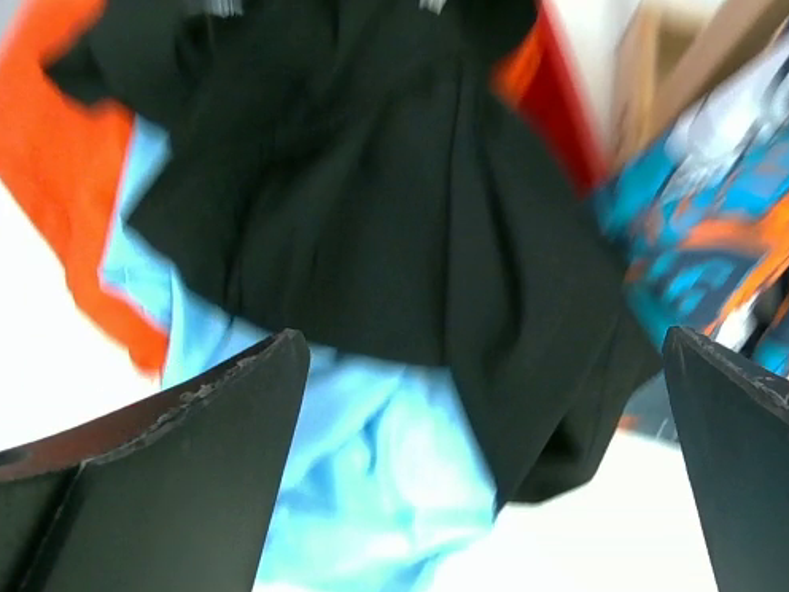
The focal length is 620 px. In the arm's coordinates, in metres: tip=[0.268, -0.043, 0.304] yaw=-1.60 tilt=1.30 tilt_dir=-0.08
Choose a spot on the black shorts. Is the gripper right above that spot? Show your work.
Black shorts: pixel (360, 186)
Where the gripper would land: (419, 447)
Offset right in the image ≈ -0.040 m
Offset up in the image ≈ 0.124 m
Image right, in the arm's axes = (cos(yaw), sin(yaw)) = (cos(-1.60), sin(-1.60)) = (-0.029, -1.000)
Image up, in the arm's axes = (-sin(yaw), cos(yaw)) = (1.000, -0.029)
Move = offset right × image right + offset up × image up = -0.040 × (-0.029, -1.000) + 0.124 × (1.000, -0.029) = (0.125, 0.036) m
Goal = tip + move = (0.268, -0.043) + (0.125, 0.036) = (0.393, -0.007) m
Length of the move = √(0.125² + 0.036²) = 0.130 m
Lined up (within 0.02 m)? 0.130 ≥ 0.02, so no
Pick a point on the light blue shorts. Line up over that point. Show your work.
Light blue shorts: pixel (376, 505)
Where the gripper would land: (419, 447)
Offset right in the image ≈ -0.020 m
Offset up in the image ≈ -0.029 m
Image right, in the arm's axes = (cos(yaw), sin(yaw)) = (cos(-1.60), sin(-1.60)) = (-0.029, -1.000)
Image up, in the arm's axes = (-sin(yaw), cos(yaw)) = (1.000, -0.029)
Move = offset right × image right + offset up × image up = -0.020 × (-0.029, -1.000) + (-0.029) × (1.000, -0.029) = (-0.028, 0.021) m
Goal = tip + move = (0.268, -0.043) + (-0.028, 0.021) = (0.240, -0.022) m
Length of the move = √((-0.028)² + 0.021²) = 0.035 m
Lined up before moving (within 0.02 m)? 0.035 ≥ 0.02, so no
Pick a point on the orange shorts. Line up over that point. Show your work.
Orange shorts: pixel (40, 153)
Where the gripper would land: (419, 447)
Offset right in the image ≈ -0.257 m
Offset up in the image ≈ 0.191 m
Image right, in the arm's axes = (cos(yaw), sin(yaw)) = (cos(-1.60), sin(-1.60)) = (-0.029, -1.000)
Image up, in the arm's axes = (-sin(yaw), cos(yaw)) = (1.000, -0.029)
Move = offset right × image right + offset up × image up = -0.257 × (-0.029, -1.000) + 0.191 × (1.000, -0.029) = (0.198, 0.251) m
Goal = tip + move = (0.268, -0.043) + (0.198, 0.251) = (0.466, 0.208) m
Length of the move = √(0.198² + 0.251²) = 0.320 m
Lined up before moving (within 0.02 m)? 0.320 ≥ 0.02, so no
